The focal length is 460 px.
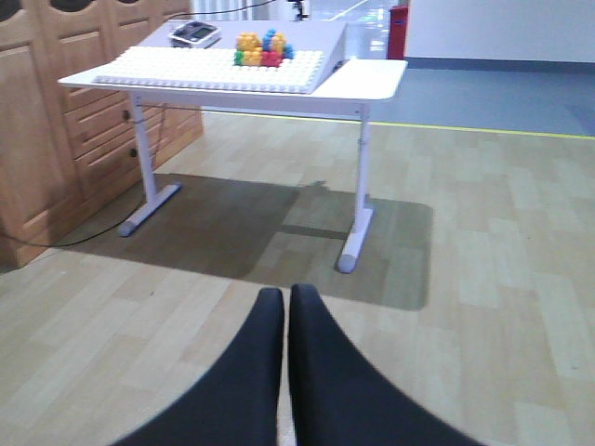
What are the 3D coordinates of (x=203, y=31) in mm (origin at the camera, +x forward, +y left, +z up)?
(1576, 287, 595)

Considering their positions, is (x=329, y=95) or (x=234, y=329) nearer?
(x=329, y=95)

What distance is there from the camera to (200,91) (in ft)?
4.742

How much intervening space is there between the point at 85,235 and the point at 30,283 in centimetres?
32.7

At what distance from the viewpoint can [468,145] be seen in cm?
268.6

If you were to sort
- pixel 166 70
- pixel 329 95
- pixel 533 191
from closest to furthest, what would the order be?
pixel 329 95
pixel 166 70
pixel 533 191

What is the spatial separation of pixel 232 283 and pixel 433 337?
2.238 feet

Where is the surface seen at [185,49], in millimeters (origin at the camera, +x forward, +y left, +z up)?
(1636, 361, 552)

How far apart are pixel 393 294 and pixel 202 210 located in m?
0.977

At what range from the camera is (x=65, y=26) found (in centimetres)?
178.1

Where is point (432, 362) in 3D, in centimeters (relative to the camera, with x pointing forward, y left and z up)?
(127.2, -40.1, -43.6)

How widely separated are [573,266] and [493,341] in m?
0.550

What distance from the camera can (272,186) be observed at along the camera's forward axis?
228.7 cm

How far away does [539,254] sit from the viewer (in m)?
1.693

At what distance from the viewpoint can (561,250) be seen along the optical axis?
1712 millimetres

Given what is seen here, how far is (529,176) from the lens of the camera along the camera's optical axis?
230.7 cm

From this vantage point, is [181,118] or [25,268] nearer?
[25,268]

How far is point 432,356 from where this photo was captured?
129.2 centimetres

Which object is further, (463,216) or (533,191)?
(533,191)

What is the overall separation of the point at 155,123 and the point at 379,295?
5.138 ft

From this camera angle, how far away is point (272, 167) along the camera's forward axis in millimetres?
2494

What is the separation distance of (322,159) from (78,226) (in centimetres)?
129.3

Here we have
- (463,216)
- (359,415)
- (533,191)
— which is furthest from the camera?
(533,191)
